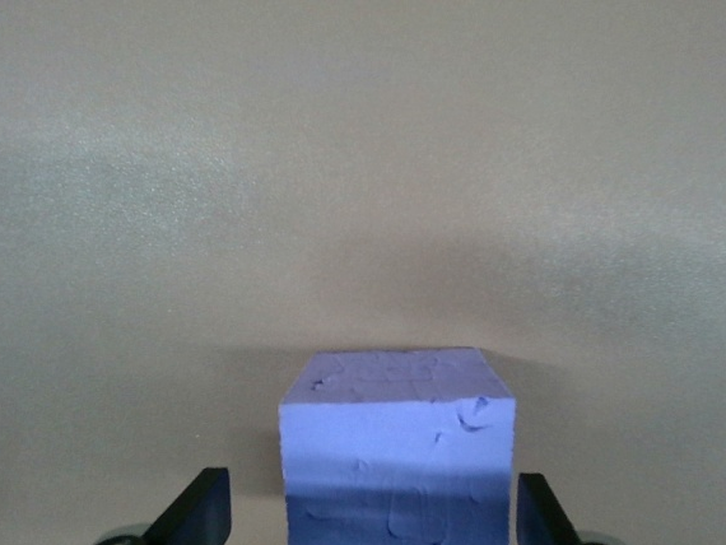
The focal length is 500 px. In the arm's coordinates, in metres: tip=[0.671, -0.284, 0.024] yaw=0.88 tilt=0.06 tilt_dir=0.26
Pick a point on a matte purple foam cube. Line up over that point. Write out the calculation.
Matte purple foam cube: at (396, 438)
Where the gripper would land: (374, 497)
Offset right in the image ≈ 0.008 m
Offset up in the image ≈ 0.033 m
Image right, in the arm's axes = (cos(yaw), sin(yaw)) = (cos(0.88), sin(0.88)) = (0.637, 0.771)
Image up, in the arm's axes = (-sin(yaw), cos(yaw)) = (-0.771, 0.637)
Move = offset right · image right + offset up · image up = 0.008 · (0.637, 0.771) + 0.033 · (-0.771, 0.637) = (-0.020, 0.027) m
New position = tip + move = (0.671, -0.284) + (-0.020, 0.027) = (0.651, -0.257) m
Distance to move = √((-0.020)² + 0.027²) = 0.034 m
Lined up before moving (within 0.02 m)? 0.034 ≥ 0.02, so no
